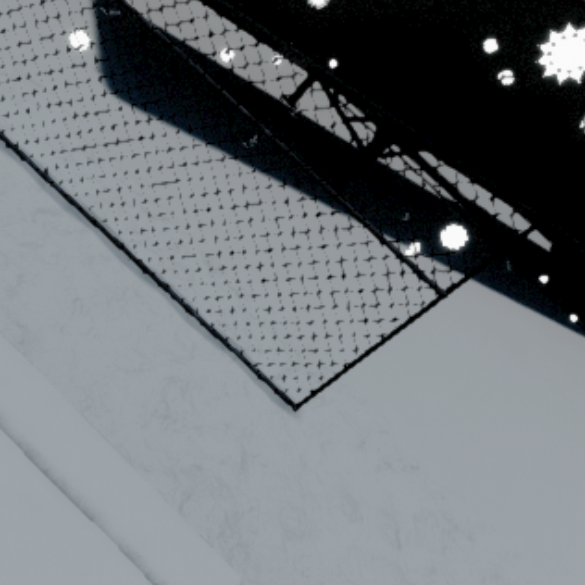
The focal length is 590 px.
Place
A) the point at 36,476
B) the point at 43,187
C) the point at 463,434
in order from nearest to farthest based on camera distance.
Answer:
the point at 36,476
the point at 43,187
the point at 463,434

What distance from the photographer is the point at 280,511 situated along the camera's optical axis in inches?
150

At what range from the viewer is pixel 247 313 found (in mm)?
4854

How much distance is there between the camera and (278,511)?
149 inches

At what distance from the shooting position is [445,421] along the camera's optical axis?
6.44m

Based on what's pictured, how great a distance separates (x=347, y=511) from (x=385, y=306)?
3.33 meters

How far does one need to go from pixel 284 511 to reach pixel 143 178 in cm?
305

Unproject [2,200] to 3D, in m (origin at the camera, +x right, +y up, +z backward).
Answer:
(-1.92, 0.61, -3.65)

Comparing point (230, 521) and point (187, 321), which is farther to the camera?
point (187, 321)

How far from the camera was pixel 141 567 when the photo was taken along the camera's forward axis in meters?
2.74

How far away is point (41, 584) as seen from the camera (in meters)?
2.39

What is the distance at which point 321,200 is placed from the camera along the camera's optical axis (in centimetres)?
804

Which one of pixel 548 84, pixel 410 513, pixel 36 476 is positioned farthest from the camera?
pixel 548 84

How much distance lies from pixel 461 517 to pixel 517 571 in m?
0.61

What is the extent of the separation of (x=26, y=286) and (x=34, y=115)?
182 cm

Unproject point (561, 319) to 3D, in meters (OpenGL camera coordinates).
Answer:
(5.21, -0.41, -12.84)

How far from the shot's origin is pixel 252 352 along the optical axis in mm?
4581

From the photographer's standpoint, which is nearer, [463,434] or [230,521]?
[230,521]

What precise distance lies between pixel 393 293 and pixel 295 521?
4.23 m

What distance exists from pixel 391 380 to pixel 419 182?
24.0ft

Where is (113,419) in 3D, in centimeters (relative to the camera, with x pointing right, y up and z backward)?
(-101, -70, -331)

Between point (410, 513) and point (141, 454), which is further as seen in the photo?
point (410, 513)

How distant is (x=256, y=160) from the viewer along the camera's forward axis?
7.41m
